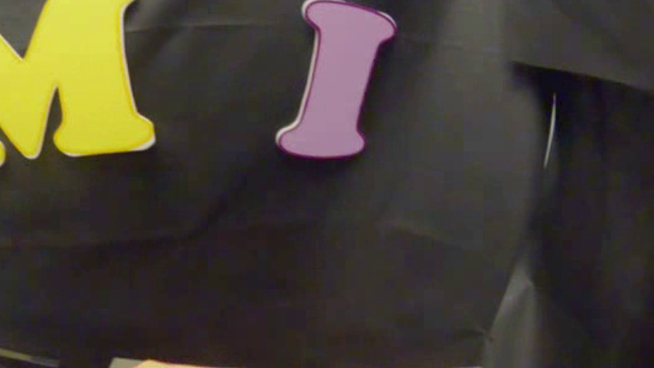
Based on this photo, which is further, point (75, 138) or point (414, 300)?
point (414, 300)

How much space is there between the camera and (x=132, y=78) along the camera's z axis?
0.478m

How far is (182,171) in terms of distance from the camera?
0.543 m

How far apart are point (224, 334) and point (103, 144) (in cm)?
43.2

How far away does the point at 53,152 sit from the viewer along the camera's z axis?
481mm

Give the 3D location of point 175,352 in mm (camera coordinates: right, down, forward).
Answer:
(-275, 361, 638)

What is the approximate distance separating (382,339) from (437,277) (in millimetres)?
173

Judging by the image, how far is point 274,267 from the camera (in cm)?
62.2

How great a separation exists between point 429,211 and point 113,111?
19.49 inches

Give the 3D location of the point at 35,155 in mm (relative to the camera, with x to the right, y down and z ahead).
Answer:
(-418, -71, 471)

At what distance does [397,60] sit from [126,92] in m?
0.381

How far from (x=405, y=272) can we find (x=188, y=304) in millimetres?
378

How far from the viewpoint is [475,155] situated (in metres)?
0.585

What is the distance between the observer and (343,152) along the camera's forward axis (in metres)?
0.580

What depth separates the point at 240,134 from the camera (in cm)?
54.3

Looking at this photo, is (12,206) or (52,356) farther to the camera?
(52,356)

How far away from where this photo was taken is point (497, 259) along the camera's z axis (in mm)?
641

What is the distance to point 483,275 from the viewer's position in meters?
0.652

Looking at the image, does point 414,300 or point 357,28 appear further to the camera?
point 414,300

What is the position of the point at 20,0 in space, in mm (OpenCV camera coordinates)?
(-385, -344, 383)

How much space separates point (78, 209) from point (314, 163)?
14.57 inches
